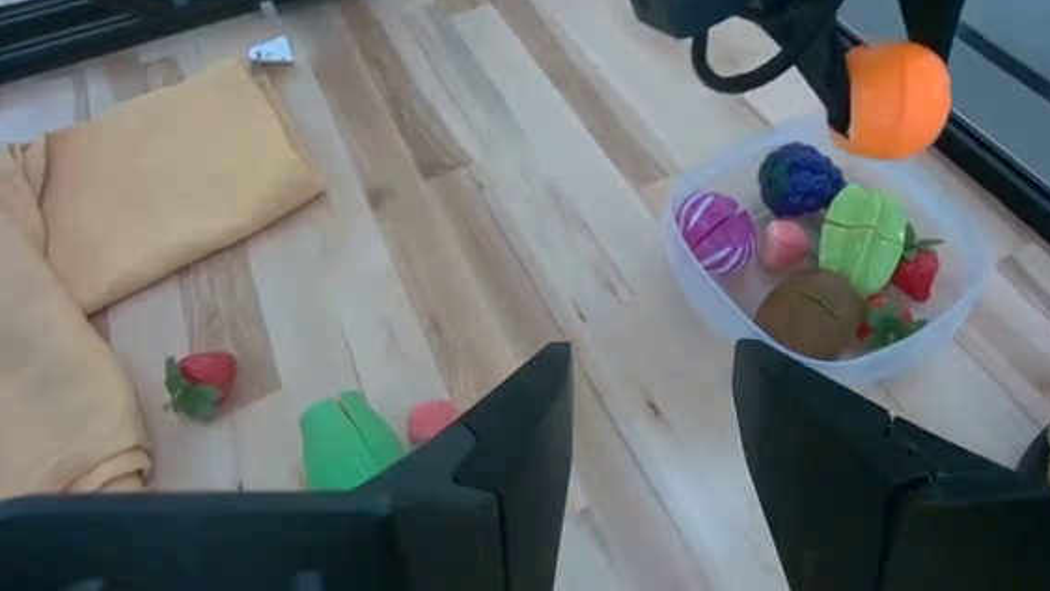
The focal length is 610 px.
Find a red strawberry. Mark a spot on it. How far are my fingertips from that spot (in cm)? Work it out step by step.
Where the fingertips would meet: pixel (656, 362), depth ≈ 10.9 cm
Red strawberry: pixel (198, 377), depth ≈ 33.9 cm
Ahead = object depth − fingertip depth = 33.9 − 10.9 = 23.0 cm
Right of the fingertips ≈ -23.5 cm
Down from the fingertips ≈ 4.8 cm
Straight-line distance = √(ahead² + right² + down²) = √(23.0² + (-23.5)² + 4.8²) = 33.2 cm
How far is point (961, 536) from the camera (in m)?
0.05
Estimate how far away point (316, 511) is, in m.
0.04
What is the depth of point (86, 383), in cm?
34.6
